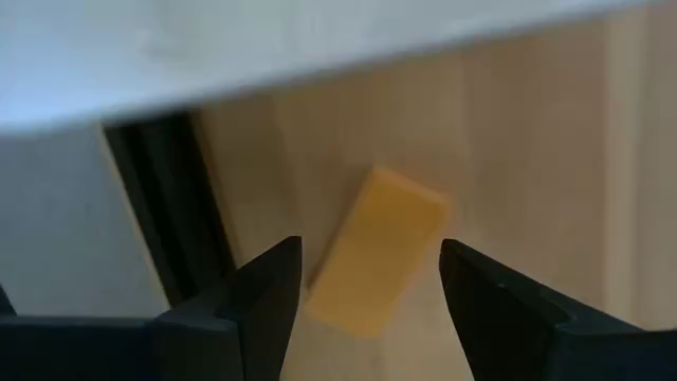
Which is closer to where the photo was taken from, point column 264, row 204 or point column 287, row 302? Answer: Point column 287, row 302.
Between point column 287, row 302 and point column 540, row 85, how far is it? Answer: Approx. 4.4 in.
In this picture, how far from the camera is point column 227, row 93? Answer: Approx. 5.0 in.
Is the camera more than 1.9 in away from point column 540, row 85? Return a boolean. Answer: True
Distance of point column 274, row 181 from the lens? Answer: Approx. 5.5 in.
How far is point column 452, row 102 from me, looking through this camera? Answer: Approx. 4.9 in.
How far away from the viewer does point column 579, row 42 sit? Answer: Approx. 4.6 in.
